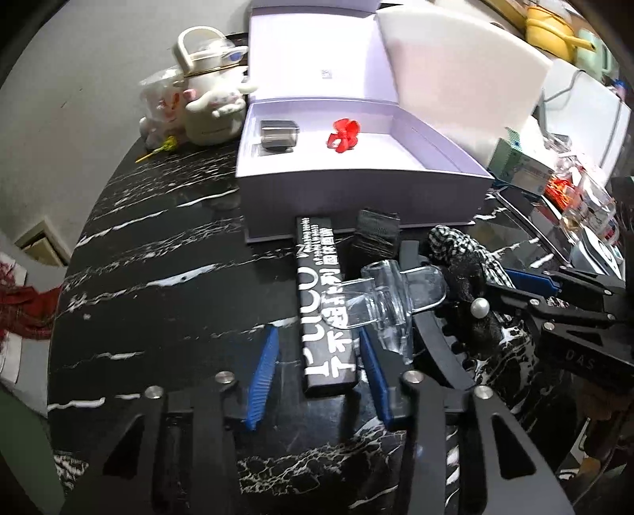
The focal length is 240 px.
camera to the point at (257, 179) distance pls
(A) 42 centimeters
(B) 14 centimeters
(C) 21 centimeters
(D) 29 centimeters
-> (B)
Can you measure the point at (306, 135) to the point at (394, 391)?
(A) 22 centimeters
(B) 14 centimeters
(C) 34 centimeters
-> (C)
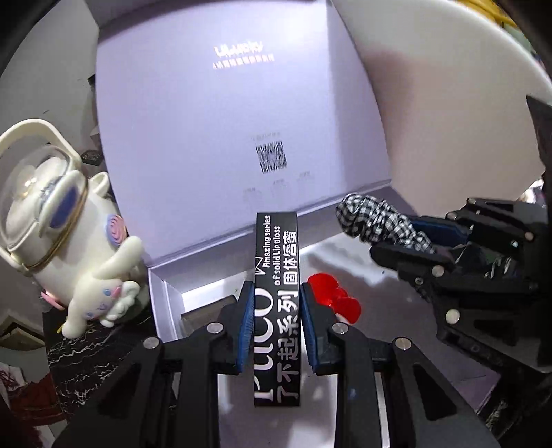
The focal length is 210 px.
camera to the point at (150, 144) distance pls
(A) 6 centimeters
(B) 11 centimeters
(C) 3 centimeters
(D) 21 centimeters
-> (B)
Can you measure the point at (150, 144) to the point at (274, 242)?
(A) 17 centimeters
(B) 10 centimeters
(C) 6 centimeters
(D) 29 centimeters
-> (B)
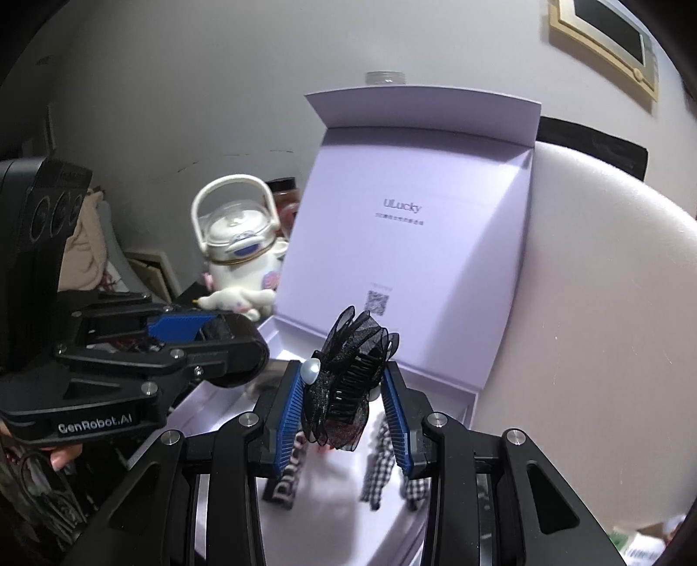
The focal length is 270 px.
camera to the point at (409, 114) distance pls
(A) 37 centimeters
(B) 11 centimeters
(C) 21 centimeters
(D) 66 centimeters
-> (C)
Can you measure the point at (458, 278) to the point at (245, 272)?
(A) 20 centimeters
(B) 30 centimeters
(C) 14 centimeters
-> (A)
